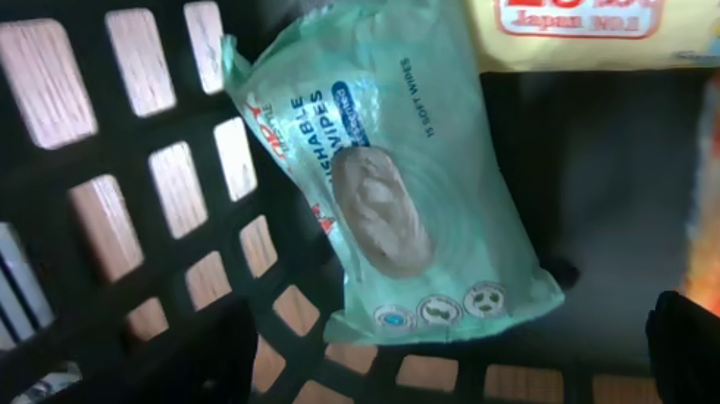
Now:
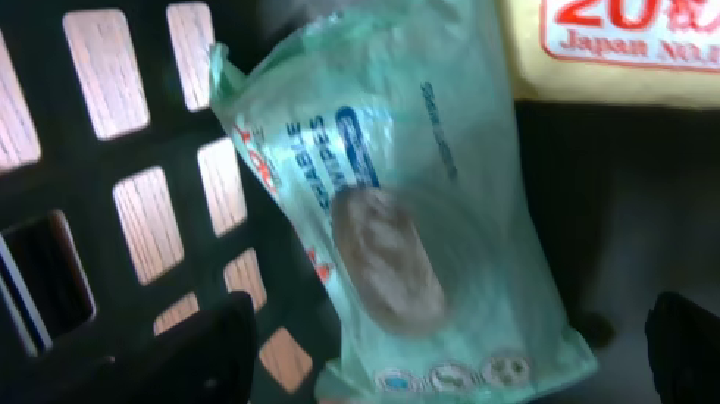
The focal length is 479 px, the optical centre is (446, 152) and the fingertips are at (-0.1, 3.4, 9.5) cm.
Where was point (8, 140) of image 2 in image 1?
[66, 116]
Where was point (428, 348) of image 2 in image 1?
[418, 286]
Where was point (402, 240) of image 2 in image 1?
[391, 193]
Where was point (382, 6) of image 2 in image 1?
out of view
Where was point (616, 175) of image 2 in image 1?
[570, 131]
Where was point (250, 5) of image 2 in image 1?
[252, 2]
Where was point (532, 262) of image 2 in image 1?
[502, 208]
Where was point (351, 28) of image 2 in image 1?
[341, 17]
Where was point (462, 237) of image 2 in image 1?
[441, 187]
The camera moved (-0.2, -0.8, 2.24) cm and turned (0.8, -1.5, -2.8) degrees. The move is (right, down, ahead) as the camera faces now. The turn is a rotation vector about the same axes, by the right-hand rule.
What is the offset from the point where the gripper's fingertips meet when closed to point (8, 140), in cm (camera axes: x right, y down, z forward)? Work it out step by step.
Match in image 1: (66, 116)
Lens distortion: small
With the camera's turn undone = (66, 116) rotated by (-0.8, 1.5, 2.8) degrees = (88, 106)
Shift in x = 88 - 8 = 80 px
Pixels from centre = 88 - 446 = -358 px
Depth = (focal length * move right - pixels from centre * move ahead) / shift = (479 * (-0.2) - (-358) * 2.24) / 80 = (-95.8 - (-801.92)) / 80 = 706.12 / 80 = 8.8 cm
Right of the camera = (x - centre x) * depth / focal length = (8 - 446) * 8.8 / 479 = -8.0 cm
Down from the camera = (y - centre y) * depth / focal length = (140 - 152) * 8.8 / 479 = -0.2 cm
From the fingertips = (right, down, depth) - fingertips = (-8.0, -0.2, 8.8) - (-0.1, 3.4, 9.5) = (-7.9, -3.6, -0.7) cm
Would the fingertips close on that exact spot? no
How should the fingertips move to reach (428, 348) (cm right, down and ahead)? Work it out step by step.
Match in image 1: (418, 286)
Lens distortion: small
With the camera's turn undone = (418, 286) rotated by (-0.8, 1.5, 2.8) degrees = (424, 292)
Shift in y = 292 - 348 = -56 px
Pixels from centre = 292 - 152 = 140 px
Depth = (focal length * move down - pixels from centre * move ahead) / shift = (479 * (-0.8) - 140 * 2.24) / (-56) = (-383.2 - 313.6) / (-56) = -696.8 / (-56) = 12.4 cm
Right of the camera = (x - centre x) * depth / focal length = (428 - 446) * 12.4 / 479 = -0.5 cm
Down from the camera = (y - centre y) * depth / focal length = (348 - 152) * 12.4 / 479 = 5.1 cm
From the fingertips = (right, down, depth) - fingertips = (-0.5, 5.1, 12.4) - (-0.1, 3.4, 9.5) = (-0.4, 1.7, 2.9) cm
Would the fingertips close on that exact spot? no
